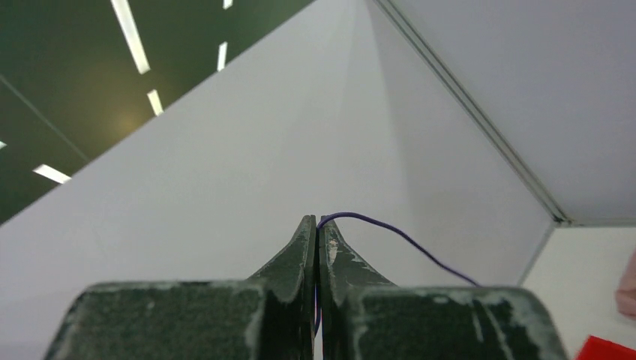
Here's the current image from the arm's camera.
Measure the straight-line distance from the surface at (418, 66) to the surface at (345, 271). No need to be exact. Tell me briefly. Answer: 94 centimetres or so.
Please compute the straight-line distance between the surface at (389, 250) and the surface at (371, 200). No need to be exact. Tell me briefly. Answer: 13 centimetres
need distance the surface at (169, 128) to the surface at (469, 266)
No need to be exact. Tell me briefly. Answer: Straight line: 81 centimetres.
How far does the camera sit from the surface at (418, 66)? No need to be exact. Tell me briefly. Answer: 92 centimetres from the camera.
